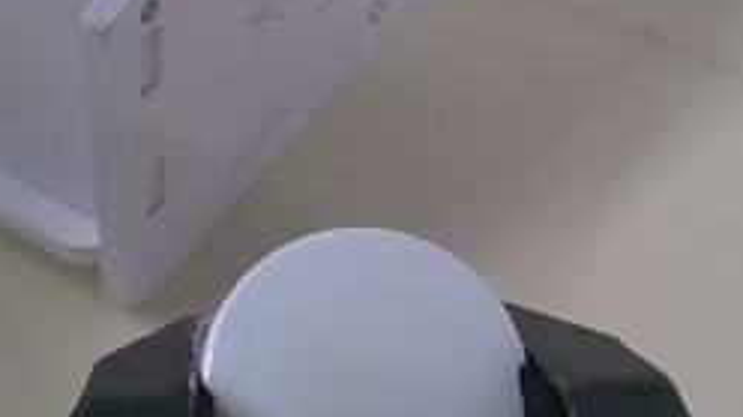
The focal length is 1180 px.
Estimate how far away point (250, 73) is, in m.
0.205
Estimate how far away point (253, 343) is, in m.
0.083
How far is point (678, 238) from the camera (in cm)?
23.1
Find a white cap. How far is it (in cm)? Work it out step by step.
Pixel: (361, 355)
Edges: (214, 396), (519, 396)
Span in the image = 519 - 214 = 305 px
Actual span ~ 2.1 cm
Depth = focal length * actual span / span in the image = 1180 * 2.1 / 305 = 8.1 cm
